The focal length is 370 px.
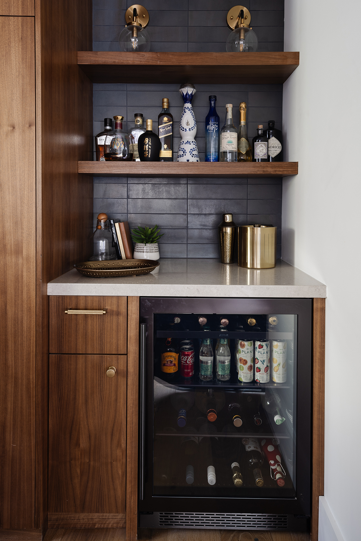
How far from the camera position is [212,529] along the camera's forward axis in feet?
4.70

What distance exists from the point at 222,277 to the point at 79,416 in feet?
2.47

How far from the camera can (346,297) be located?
1149 millimetres

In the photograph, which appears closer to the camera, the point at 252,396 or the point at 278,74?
the point at 252,396

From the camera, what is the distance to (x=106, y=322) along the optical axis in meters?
1.35

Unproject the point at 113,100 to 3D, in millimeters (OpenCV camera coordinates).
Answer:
(-359, -909, 1979)

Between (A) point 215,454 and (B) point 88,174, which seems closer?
(A) point 215,454

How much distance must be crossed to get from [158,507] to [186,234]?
1275 mm

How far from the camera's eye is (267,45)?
1.95 m

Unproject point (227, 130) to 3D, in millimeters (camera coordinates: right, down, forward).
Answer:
(225, -678, 1792)

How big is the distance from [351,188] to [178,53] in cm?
105

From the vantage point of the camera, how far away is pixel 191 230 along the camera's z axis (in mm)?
2043

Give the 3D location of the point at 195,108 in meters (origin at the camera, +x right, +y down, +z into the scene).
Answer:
(0.08, -0.86, 1.98)

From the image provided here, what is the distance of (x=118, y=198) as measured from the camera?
79.7 inches

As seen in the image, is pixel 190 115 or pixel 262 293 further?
pixel 190 115

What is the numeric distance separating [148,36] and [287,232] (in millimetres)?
1185

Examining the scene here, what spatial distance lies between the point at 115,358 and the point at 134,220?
0.90 m

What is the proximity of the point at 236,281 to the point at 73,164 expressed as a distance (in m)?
0.89

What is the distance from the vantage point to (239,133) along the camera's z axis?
1.90m

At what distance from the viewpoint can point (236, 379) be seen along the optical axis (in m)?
1.46

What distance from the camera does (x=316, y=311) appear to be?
133cm
